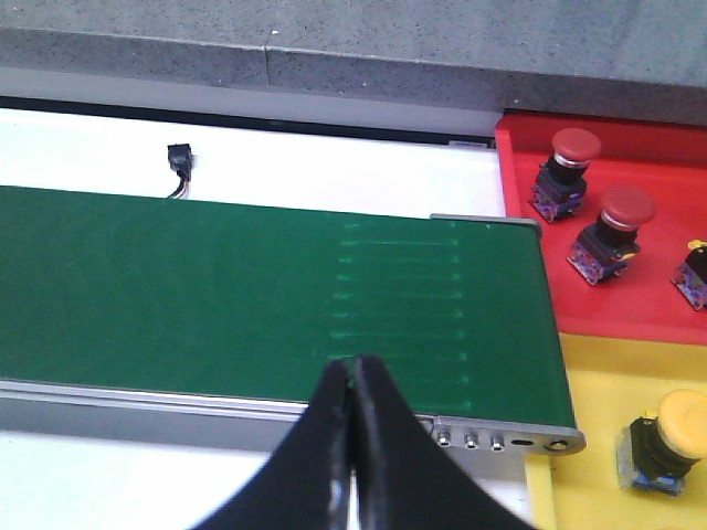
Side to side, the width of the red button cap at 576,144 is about 1.4 in.
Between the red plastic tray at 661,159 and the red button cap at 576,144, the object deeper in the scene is the red plastic tray.
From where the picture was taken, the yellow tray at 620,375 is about 15.1 in away.
